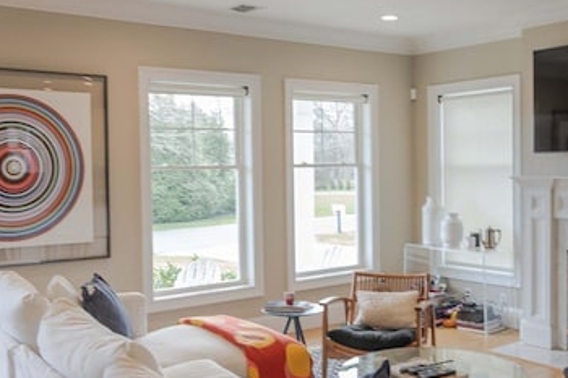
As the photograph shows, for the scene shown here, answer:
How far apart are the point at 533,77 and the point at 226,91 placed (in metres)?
2.51

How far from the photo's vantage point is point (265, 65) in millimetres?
5701

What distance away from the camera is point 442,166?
6379 millimetres

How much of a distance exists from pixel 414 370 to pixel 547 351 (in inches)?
88.8

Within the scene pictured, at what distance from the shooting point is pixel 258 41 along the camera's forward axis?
5.66 metres

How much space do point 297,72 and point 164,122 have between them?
132 cm

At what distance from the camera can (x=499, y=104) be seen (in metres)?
5.80

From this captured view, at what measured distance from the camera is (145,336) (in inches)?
160

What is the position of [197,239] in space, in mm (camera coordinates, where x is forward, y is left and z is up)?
(5479, 710, -416)

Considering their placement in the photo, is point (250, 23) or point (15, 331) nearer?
point (15, 331)

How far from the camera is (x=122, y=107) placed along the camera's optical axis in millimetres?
5032

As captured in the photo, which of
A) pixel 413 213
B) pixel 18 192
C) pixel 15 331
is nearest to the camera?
pixel 15 331

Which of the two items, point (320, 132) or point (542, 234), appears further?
point (320, 132)

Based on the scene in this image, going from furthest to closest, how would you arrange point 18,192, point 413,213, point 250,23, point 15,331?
point 413,213
point 250,23
point 18,192
point 15,331

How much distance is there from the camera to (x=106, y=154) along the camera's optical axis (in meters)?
4.96

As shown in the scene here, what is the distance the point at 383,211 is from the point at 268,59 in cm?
189

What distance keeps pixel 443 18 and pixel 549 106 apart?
120 centimetres

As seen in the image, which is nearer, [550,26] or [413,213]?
[550,26]

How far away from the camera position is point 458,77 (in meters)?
6.12

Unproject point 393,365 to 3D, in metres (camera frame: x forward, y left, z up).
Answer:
(3.42, -0.58, -0.93)

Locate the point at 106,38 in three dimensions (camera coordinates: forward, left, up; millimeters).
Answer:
(4962, 1303, 1114)

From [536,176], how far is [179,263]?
297cm

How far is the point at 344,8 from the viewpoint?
5.16 m
